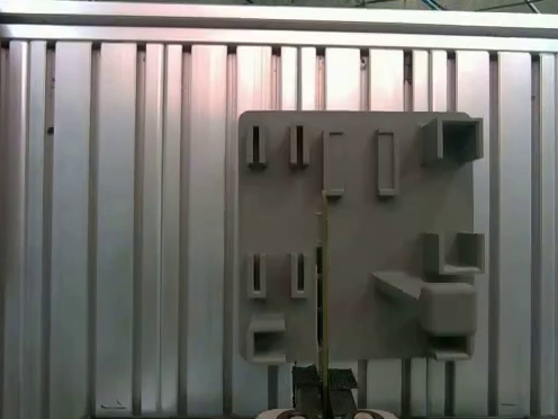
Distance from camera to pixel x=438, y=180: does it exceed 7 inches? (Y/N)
Y

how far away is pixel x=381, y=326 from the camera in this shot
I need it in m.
About 0.386 metres.

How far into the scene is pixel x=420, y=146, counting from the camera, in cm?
Pixel x=420, y=146 sits about 39.0 centimetres away.

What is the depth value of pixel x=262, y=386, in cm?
That's 38.8 centimetres.

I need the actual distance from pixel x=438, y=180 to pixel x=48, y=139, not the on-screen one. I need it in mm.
Roughly 346 millimetres in a straight line.

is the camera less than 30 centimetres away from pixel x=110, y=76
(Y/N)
N

